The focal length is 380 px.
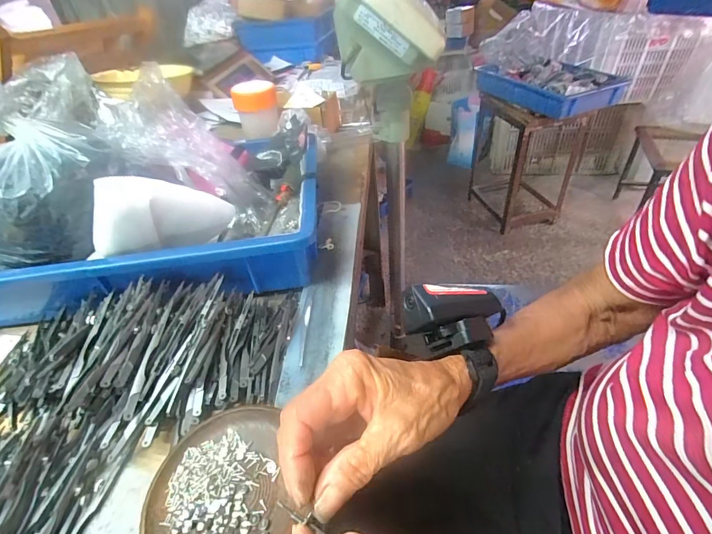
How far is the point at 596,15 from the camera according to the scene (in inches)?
53.43

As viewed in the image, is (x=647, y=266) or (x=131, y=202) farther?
(x=131, y=202)

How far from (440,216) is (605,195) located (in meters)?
0.701

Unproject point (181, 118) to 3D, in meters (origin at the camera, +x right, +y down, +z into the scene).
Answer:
(-0.187, -0.160, 0.410)

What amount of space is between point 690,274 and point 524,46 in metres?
1.433

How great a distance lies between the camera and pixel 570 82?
115.0 cm

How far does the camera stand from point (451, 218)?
162.8 cm

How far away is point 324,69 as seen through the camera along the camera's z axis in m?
1.196

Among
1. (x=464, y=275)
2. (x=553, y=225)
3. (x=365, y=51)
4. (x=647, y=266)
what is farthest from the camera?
(x=553, y=225)

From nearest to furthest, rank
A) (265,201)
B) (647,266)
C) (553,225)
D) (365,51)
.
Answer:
(647,266) → (265,201) → (365,51) → (553,225)

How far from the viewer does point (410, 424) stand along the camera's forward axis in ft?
0.657

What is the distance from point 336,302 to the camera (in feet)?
1.296

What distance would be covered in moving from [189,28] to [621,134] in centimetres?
169.5

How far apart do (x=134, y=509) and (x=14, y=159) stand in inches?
12.59

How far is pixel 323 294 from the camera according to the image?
404 millimetres

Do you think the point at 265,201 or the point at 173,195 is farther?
the point at 265,201

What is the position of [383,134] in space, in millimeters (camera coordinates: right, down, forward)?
(49, -235, 678)

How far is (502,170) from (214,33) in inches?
52.98

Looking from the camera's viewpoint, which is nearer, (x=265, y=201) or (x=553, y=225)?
(x=265, y=201)

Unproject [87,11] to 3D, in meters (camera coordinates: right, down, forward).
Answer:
(-0.805, -0.767, 1.146)

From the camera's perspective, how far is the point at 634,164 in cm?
154.2

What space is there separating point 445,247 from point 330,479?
53.99 inches

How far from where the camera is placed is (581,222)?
1514 mm
